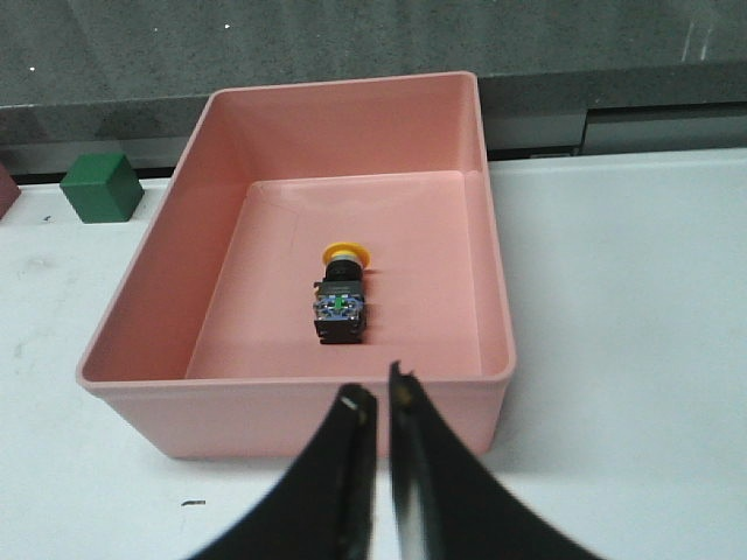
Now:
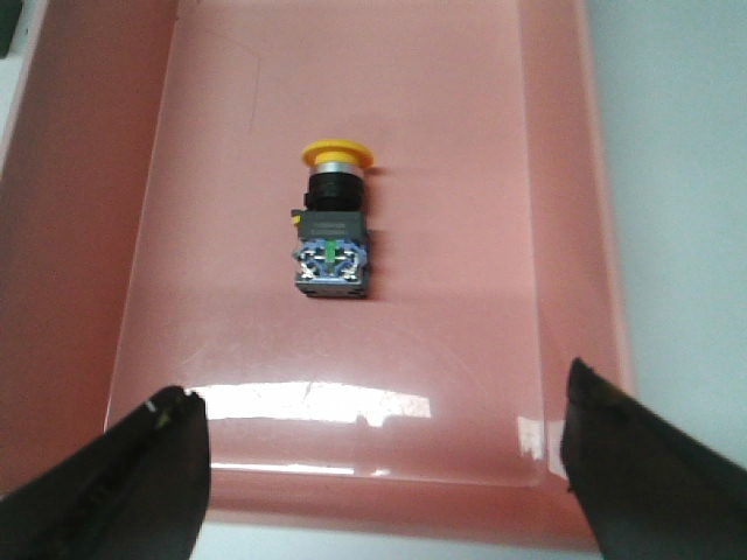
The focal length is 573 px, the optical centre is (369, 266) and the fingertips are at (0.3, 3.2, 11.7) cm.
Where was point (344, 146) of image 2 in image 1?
[351, 245]
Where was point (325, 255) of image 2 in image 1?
[335, 305]
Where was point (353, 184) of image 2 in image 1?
[355, 268]
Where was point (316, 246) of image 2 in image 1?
[329, 300]
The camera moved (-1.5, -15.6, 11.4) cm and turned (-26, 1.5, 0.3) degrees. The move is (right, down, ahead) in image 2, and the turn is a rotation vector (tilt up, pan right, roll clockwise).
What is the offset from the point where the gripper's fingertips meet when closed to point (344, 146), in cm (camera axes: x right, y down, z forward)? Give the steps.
In image 1: (351, 245)
Lens distortion: small
Without the rotation = (351, 245) rotated by (26, -1.5, -0.3) degrees = (331, -40)
Parallax in y = -40 - 146 = -186 px
Pixels from centre = -40 - 266 = -306 px
Depth = (focal length * move down - pixels from centre * move ahead) / parallax = (573 * (-15.6) - (-306) * 11.4) / (-186) = (-8938.8 - (-3488.4)) / (-186) = -5450.4 / (-186) = 29.3 cm
Right of the camera = (x - centre x) * depth / focal length = (344 - 369) * 29.3 / 573 = -1.3 cm
Down from the camera = (y - centre y) * depth / focal length = (146 - 266) * 29.3 / 573 = -6.1 cm
From the fingertips = (right, down, depth) - fingertips = (-1.3, -6.1, 29.3) - (0.3, 3.2, 11.7) = (-1.6, -9.3, 17.6) cm
If I closed now, would that point be between the fingertips? no
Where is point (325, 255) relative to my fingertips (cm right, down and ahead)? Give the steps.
In image 1: (335, 305)
Lens distortion: small
Without the rotation = (335, 305) rotated by (26, -1.5, -0.3) degrees = (316, 33)
Parallax in y = 33 - 255 = -222 px
Pixels from centre = 33 - 266 = -233 px
Depth = (focal length * move down - pixels from centre * move ahead) / parallax = (573 * (-15.6) - (-233) * 11.4) / (-222) = (-8938.8 - (-2656.2)) / (-222) = -6282.6 / (-222) = 28.3 cm
Right of the camera = (x - centre x) * depth / focal length = (325 - 369) * 28.3 / 573 = -2.2 cm
Down from the camera = (y - centre y) * depth / focal length = (255 - 266) * 28.3 / 573 = -0.5 cm
From the fingertips = (right, down, depth) - fingertips = (-2.2, -0.5, 28.3) - (0.3, 3.2, 11.7) = (-2.5, -3.7, 16.6) cm
If I closed now, would that point be between the fingertips? no
